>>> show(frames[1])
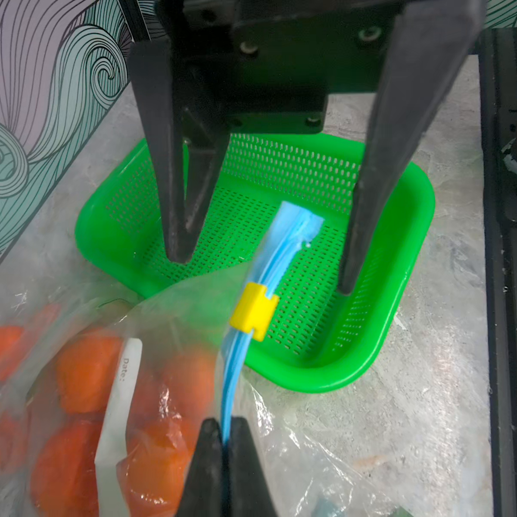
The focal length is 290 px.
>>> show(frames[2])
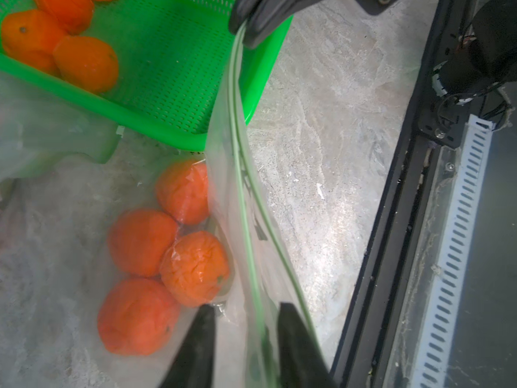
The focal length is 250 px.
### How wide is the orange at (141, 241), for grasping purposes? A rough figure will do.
around 7 cm

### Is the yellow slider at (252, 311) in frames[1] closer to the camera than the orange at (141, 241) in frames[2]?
yes

